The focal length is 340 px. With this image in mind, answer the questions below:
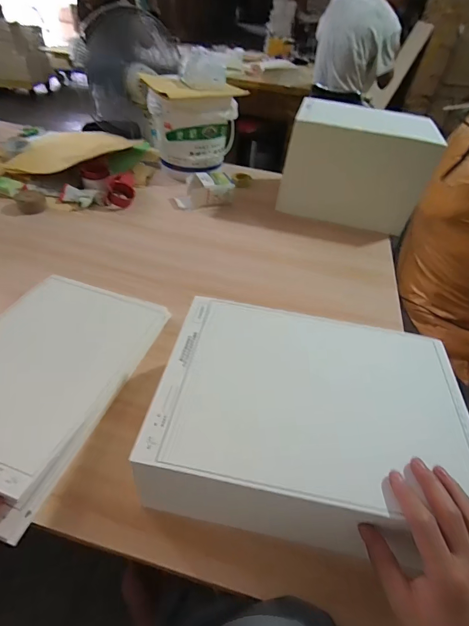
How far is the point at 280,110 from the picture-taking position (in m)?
2.273

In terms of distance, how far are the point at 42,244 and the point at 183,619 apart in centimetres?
79.5

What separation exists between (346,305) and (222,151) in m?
0.713

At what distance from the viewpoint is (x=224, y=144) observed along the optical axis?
1.125 metres

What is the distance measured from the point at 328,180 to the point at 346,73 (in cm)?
145.5

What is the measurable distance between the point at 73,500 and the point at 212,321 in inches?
11.41

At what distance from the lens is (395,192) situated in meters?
0.860

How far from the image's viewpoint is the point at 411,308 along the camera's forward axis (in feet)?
6.055

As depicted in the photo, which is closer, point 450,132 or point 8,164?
point 8,164

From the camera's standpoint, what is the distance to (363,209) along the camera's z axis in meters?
0.907

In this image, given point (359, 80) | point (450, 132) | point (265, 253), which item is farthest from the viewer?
point (359, 80)

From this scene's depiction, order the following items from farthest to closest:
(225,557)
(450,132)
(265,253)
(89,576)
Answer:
(450,132), (89,576), (265,253), (225,557)

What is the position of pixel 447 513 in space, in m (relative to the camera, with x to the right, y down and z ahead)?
(0.194, 0.182, 0.305)

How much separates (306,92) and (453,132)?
1.216 metres

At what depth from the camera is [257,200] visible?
3.407ft

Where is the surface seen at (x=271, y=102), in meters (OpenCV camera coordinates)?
(0.251, -1.425, 2.290)

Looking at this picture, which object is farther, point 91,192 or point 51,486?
point 91,192

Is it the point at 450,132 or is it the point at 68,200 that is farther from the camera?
the point at 450,132

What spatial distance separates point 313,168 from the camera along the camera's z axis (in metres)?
0.908

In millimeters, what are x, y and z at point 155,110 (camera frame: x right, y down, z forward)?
(-235, -606, 1014)

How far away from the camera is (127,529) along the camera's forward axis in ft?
1.371

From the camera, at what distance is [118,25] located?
185.0 cm

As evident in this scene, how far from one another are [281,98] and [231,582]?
2.545 metres
